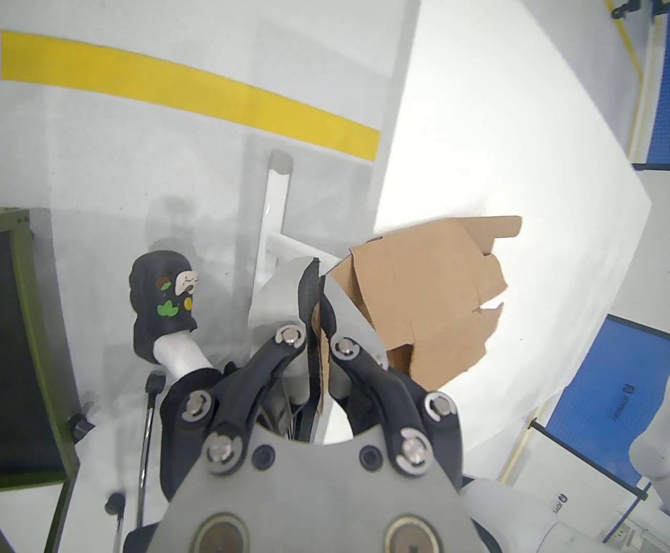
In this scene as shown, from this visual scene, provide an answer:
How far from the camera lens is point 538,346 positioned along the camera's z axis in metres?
0.457

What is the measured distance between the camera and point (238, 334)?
0.814 meters

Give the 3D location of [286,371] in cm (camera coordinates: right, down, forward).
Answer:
(-1.1, 3.0, 8.3)

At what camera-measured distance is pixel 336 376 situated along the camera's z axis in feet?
0.290

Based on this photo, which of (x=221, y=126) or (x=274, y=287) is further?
(x=221, y=126)

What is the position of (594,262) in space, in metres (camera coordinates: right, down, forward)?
(0.557, -0.038, 0.470)

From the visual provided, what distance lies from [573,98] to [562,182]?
0.302 ft

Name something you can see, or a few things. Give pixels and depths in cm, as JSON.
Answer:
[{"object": "carton", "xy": [428, 298], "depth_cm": 18.4}]

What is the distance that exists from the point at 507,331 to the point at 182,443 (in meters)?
0.414

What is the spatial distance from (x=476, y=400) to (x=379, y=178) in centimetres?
38.4

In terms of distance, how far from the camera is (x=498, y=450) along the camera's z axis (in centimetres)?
251.6

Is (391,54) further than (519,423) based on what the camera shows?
No

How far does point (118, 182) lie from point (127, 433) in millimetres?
740

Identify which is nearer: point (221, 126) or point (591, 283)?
point (591, 283)

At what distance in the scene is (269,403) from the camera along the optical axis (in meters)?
0.075

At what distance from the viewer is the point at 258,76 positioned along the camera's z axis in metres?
0.629

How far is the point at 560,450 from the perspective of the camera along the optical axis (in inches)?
103.08

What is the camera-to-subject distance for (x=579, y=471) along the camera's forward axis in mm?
2423
